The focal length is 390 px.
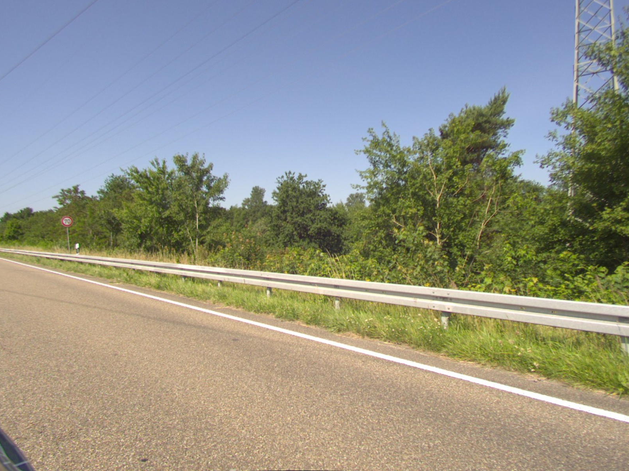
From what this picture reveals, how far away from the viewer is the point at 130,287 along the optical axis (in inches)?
465

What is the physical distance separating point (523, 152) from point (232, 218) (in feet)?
50.3

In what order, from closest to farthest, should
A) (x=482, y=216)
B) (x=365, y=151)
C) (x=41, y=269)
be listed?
(x=482, y=216) → (x=365, y=151) → (x=41, y=269)

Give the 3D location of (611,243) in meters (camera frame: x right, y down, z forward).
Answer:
(6.95, 0.19, 9.47)

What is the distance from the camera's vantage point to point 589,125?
28.4ft

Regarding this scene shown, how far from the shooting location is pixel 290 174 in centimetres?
3897

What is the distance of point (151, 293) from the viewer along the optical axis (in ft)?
35.3

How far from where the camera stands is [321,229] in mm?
34941

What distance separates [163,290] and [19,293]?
4165 mm

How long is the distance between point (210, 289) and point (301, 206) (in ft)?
86.9

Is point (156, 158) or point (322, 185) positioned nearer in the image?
point (156, 158)

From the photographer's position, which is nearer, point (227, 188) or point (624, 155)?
point (624, 155)

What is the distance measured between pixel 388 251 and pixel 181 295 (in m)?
6.70

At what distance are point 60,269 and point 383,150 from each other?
1745 centimetres

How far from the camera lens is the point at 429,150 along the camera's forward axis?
534 inches

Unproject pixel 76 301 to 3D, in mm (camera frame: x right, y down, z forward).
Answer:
(-5803, 1564, 9341)

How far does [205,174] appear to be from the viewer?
22.9 meters

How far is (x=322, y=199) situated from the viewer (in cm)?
3700

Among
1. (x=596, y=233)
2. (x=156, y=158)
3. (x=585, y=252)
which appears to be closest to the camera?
(x=596, y=233)

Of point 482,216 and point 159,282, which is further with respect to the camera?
point 482,216

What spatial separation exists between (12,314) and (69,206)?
5054 cm

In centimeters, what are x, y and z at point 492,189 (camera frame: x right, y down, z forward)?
(564, -141, 1263)

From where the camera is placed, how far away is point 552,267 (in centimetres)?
1040
